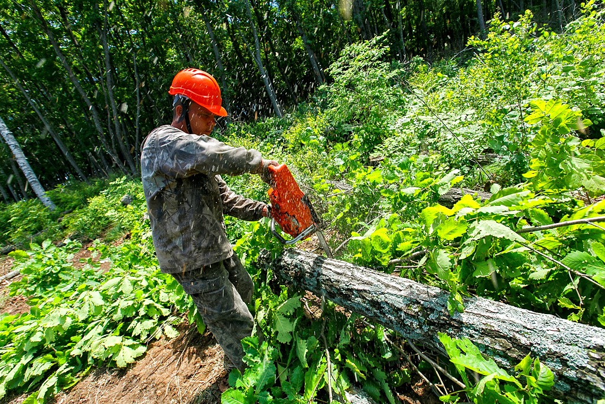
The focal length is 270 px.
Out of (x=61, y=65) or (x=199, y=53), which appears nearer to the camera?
(x=61, y=65)

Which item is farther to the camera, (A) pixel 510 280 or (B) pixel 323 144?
(B) pixel 323 144

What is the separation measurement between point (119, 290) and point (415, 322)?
3.19 m

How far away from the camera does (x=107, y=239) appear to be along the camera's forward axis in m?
6.97

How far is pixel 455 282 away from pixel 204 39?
19153 millimetres

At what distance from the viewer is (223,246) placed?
2133mm

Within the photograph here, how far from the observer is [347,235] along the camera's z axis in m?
3.01

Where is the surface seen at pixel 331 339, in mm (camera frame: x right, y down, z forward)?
(224, 1056, 2102)

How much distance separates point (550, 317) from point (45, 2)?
17414 millimetres

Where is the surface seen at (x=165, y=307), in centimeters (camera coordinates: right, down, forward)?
(-166, 127, 332)

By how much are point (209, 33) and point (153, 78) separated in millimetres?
6031

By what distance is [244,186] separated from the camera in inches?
183

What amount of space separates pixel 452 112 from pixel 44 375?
6025 millimetres

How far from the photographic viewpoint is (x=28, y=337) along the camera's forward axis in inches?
114

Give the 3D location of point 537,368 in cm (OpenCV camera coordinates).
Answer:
(94, 67, 110)

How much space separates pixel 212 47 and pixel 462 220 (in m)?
18.0

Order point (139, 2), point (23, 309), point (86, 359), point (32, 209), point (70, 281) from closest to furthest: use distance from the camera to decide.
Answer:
point (86, 359)
point (70, 281)
point (23, 309)
point (32, 209)
point (139, 2)

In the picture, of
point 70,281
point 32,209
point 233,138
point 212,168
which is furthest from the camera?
point 32,209

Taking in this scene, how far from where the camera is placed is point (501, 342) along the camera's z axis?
4.37ft

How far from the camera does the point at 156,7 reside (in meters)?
14.1

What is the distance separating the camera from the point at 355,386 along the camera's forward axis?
192 cm

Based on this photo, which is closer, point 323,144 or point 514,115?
point 514,115

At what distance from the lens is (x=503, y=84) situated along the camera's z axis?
3.51 meters
